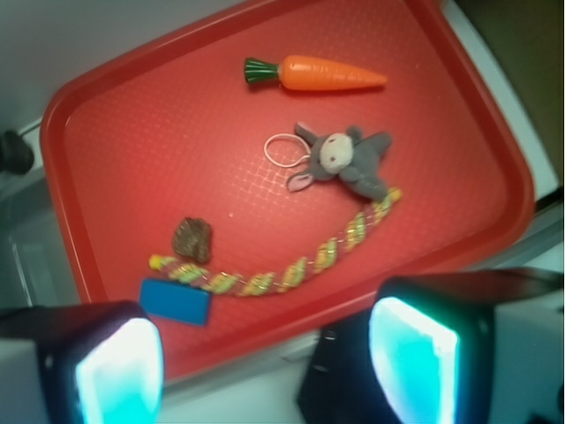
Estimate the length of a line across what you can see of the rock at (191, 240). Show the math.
Actual size ≈ 3.2 cm
Edges: (172, 239), (211, 242)
Apparent size = √((211 - 172)² + (242 - 239)²) = 39 px
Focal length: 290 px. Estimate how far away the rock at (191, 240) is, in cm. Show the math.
Distance from the camera = focal length · actual size / apparent size = 290 · 3.2 / 39 = 23.8 cm
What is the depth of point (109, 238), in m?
0.271
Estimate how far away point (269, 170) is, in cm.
26.4
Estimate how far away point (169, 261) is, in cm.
25.2
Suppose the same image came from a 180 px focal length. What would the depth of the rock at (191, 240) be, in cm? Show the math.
Distance from the camera = focal length · actual size / apparent size = 180 · 3.2 / 39 = 14.8 cm
